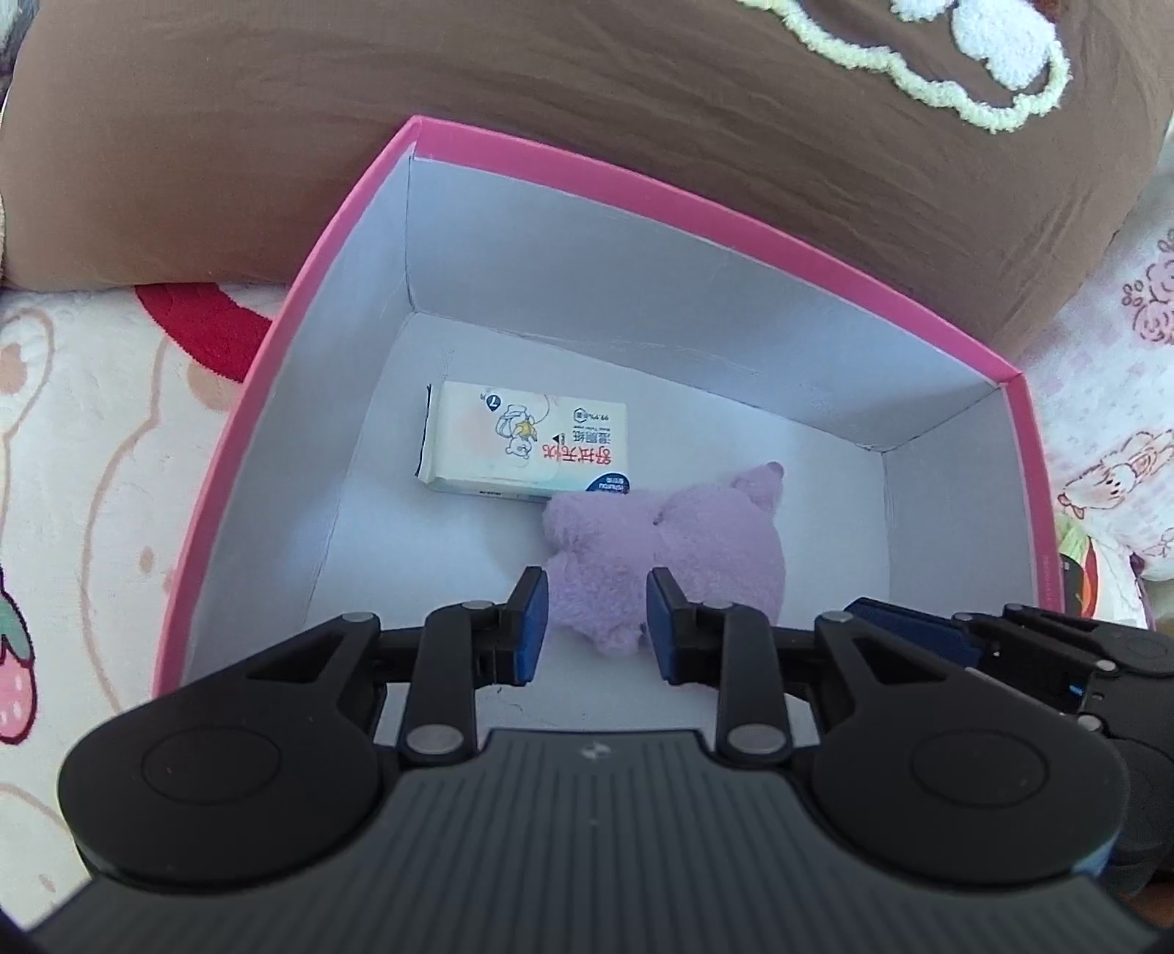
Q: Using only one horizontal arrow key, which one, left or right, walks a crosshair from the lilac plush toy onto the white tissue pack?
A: left
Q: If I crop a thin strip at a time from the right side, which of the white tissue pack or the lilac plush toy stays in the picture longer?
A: the white tissue pack
